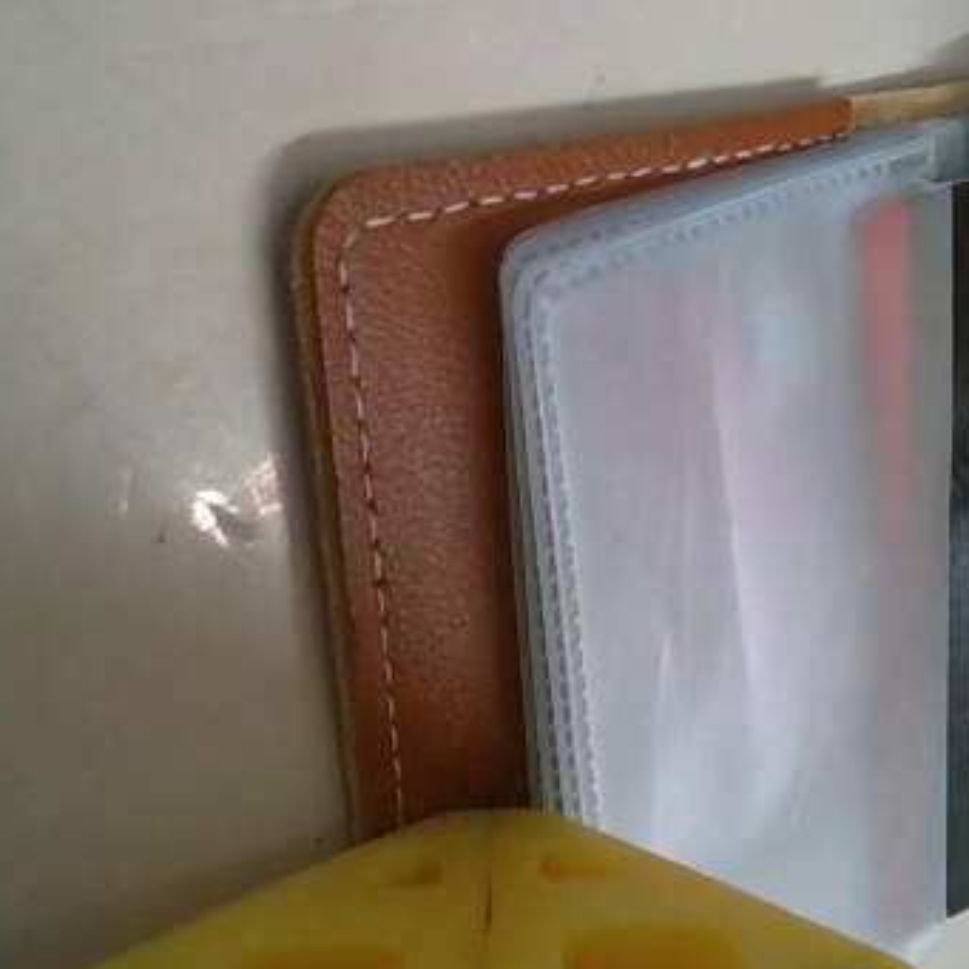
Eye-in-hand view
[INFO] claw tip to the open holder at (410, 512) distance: 3 cm
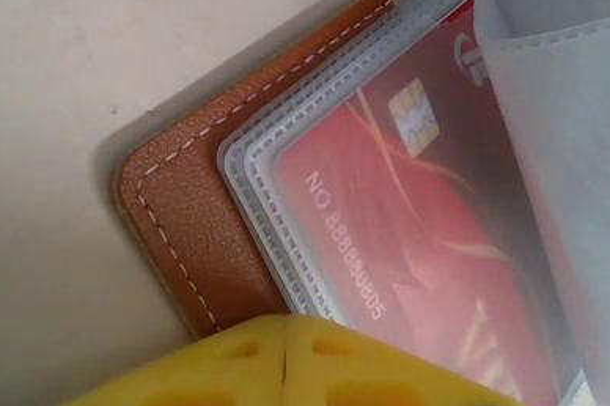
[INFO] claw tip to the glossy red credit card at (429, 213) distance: 3 cm
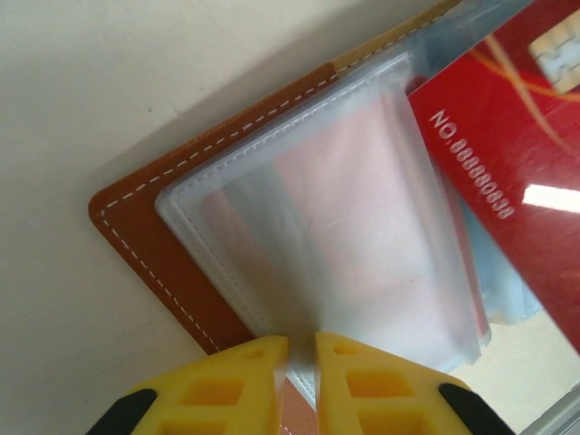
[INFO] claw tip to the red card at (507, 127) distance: 7 cm
